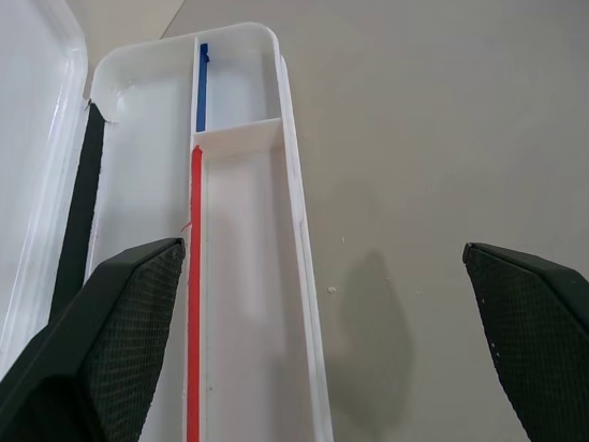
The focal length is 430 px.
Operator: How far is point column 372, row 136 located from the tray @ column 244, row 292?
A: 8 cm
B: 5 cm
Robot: A: 8 cm
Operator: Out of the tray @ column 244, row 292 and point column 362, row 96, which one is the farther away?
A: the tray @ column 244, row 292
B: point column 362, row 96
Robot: B: point column 362, row 96
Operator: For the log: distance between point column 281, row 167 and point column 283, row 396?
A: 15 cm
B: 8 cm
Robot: B: 8 cm
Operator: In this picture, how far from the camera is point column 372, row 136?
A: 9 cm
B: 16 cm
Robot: B: 16 cm
